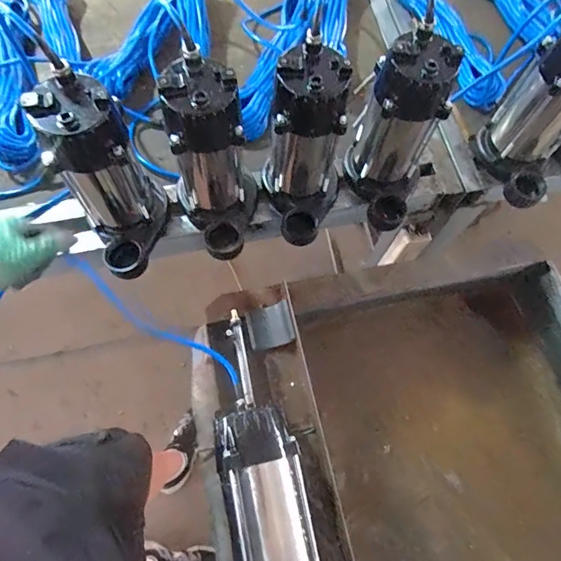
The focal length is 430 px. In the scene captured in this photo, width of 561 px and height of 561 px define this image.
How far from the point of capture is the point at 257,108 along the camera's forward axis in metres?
0.73

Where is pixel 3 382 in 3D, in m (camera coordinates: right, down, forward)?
(-0.822, 0.302, 1.268)

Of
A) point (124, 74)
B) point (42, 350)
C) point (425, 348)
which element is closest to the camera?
point (124, 74)

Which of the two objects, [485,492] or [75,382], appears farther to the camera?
[75,382]

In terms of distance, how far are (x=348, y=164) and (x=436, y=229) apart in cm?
26.3

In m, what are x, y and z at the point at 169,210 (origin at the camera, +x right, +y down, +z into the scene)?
(-0.175, -0.109, 0.672)

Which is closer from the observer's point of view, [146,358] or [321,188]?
[321,188]

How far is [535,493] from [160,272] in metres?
1.04

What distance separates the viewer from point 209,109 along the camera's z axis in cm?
46.6

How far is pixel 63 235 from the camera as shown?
1.657ft

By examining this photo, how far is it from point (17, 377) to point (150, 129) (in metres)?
0.94

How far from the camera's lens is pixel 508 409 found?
771 millimetres

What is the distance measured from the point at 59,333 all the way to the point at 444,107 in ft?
3.93

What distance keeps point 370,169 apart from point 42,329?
107.7 cm

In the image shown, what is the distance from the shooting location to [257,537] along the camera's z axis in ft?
1.46

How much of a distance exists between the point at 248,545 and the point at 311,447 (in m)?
0.14

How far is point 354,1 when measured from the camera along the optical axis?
2.795ft

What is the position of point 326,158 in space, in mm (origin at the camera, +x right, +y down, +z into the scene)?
(65, -172, 601)

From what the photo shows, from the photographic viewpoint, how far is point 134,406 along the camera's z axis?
4.356 ft

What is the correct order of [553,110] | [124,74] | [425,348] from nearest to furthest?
1. [553,110]
2. [124,74]
3. [425,348]

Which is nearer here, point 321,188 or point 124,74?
point 321,188

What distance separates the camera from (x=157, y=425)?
4.282ft

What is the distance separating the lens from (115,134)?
0.48 metres
